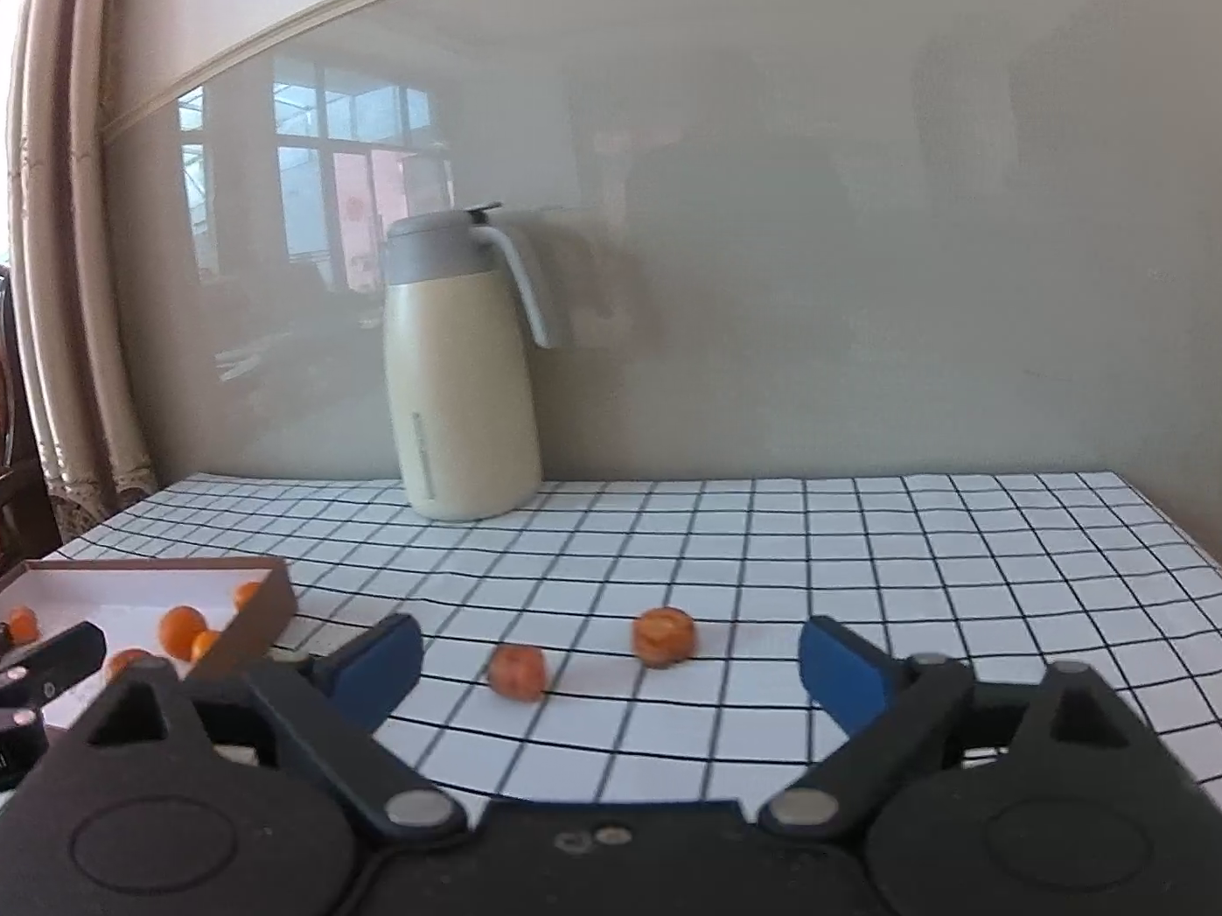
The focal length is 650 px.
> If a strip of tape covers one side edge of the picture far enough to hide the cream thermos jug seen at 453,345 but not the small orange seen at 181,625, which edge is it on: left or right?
Right.
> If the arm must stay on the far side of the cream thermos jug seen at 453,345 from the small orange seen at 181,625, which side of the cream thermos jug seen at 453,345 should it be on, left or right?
Right.
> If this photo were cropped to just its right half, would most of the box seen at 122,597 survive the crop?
No.
